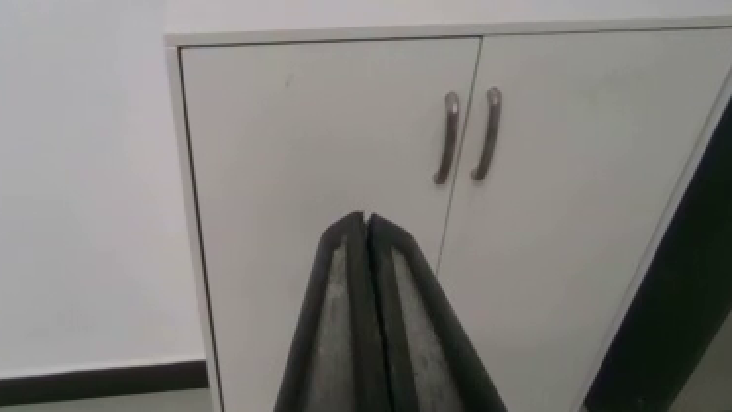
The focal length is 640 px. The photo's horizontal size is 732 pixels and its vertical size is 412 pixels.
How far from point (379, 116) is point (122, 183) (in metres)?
0.413

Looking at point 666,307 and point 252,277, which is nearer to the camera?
point 252,277

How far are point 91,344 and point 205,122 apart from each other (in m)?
0.610

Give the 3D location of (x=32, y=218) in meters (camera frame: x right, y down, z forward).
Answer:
(-0.420, 0.015, 0.781)

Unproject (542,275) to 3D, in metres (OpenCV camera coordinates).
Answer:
(0.179, 0.072, 0.670)

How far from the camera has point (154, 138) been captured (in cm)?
75.5

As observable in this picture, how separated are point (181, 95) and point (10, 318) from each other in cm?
61.1

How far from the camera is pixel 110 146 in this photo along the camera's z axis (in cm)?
74.7

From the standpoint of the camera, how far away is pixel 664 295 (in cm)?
86.4

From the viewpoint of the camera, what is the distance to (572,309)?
71.5 centimetres

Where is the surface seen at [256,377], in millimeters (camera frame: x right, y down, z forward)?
(-117, 182, 663)

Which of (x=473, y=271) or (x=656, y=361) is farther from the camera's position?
(x=656, y=361)

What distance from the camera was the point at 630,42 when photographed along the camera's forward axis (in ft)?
1.727

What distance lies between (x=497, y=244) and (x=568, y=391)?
0.301 m

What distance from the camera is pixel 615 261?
2.236 feet

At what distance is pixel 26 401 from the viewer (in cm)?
95.5

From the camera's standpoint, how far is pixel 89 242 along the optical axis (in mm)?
819

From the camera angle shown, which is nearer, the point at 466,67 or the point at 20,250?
the point at 466,67

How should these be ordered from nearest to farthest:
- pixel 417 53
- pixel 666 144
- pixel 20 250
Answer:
pixel 417 53
pixel 666 144
pixel 20 250

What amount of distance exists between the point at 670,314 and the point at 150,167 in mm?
686

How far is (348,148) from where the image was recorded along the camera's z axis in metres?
0.519

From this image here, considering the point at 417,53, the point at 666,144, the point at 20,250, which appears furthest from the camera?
the point at 20,250

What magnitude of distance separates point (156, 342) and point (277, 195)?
1.780 ft
